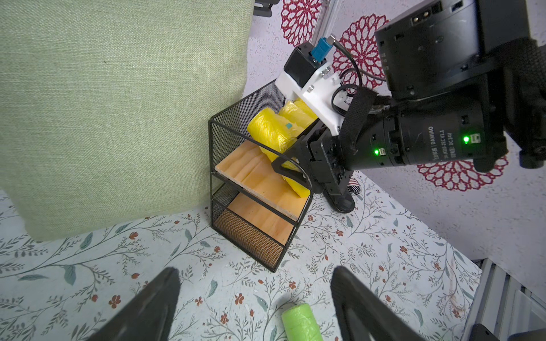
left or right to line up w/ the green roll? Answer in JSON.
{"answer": "right"}
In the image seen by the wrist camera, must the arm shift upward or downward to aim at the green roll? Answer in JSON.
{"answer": "down"}
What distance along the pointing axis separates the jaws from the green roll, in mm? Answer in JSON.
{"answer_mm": 92}
